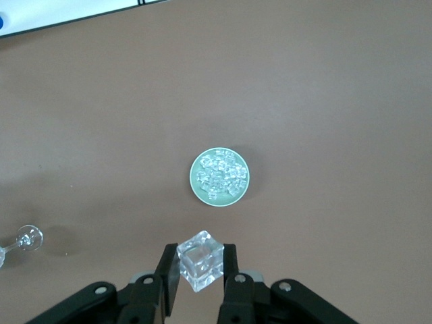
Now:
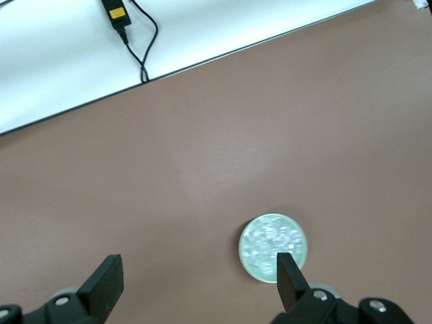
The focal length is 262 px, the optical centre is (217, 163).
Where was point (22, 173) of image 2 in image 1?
[29, 72]
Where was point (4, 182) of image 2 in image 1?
[14, 77]
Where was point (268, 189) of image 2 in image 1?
[234, 128]
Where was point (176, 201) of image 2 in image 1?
[150, 121]
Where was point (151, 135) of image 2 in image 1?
[138, 57]
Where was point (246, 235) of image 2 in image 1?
[201, 162]
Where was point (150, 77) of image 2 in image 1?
[146, 1]
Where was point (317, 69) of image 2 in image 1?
[315, 16]
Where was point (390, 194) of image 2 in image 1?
[352, 158]
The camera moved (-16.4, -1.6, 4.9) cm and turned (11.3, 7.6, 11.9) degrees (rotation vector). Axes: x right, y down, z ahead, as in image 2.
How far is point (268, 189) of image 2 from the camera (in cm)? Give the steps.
Match in image 1: (234, 128)
Lens distortion: small
Corrected for the turn = (234, 128) rotated by (-11.3, -7.6, -11.9) degrees = (197, 180)
Parallax in x = 197 - 268 = -71 px
Pixels from centre = 197 - 217 = -20 px
Depth = (focal length * move right - pixels from centre * move ahead) / parallax = (262 * (-16.4) - (-20) * 4.9) / (-71) = (-4296.8 - (-98)) / (-71) = -4198.8 / (-71) = 59.1 cm
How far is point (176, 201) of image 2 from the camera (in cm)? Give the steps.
Match in image 1: (150, 121)
Lens distortion: small
Corrected for the turn = (150, 121) rotated by (-11.3, -7.6, -11.9) degrees = (110, 191)
Parallax in x = 110 - 176 = -66 px
Pixels from centre = 110 - 217 = -107 px
Depth = (focal length * move right - pixels from centre * move ahead) / parallax = (262 * (-16.4) - (-107) * 4.9) / (-66) = (-4296.8 - (-524.3)) / (-66) = -3772.5 / (-66) = 57.2 cm
